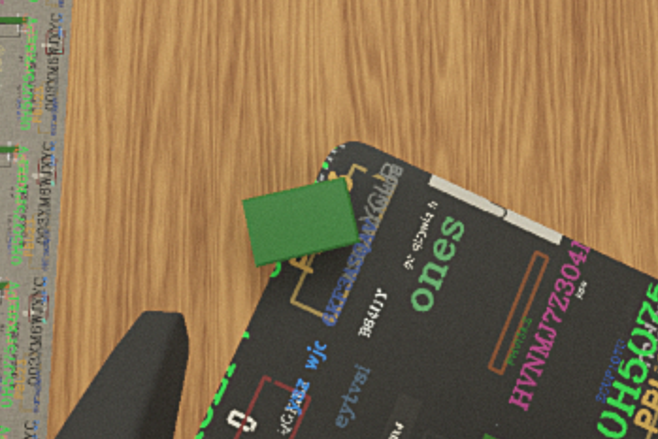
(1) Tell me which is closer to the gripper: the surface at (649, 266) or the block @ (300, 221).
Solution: The block @ (300, 221).
